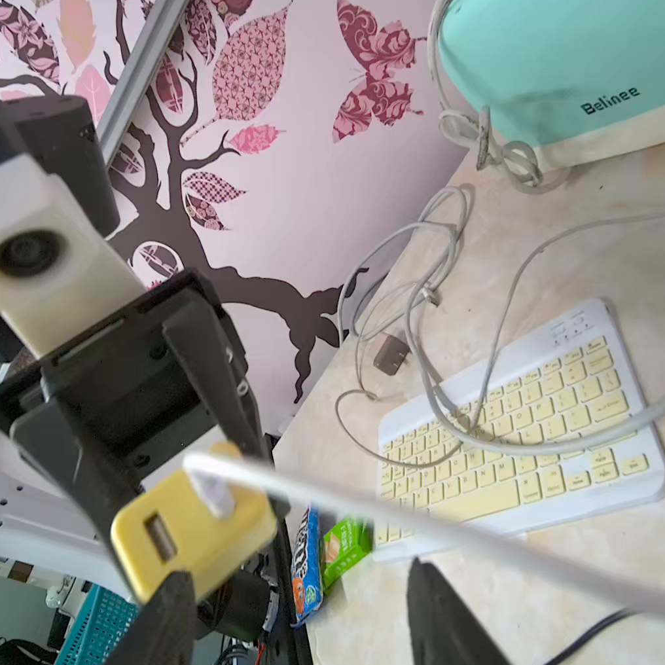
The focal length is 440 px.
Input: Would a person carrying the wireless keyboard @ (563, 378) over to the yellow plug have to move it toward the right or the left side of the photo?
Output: left
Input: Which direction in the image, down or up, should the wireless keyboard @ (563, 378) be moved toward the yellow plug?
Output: down
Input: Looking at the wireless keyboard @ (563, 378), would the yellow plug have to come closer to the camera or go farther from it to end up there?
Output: farther
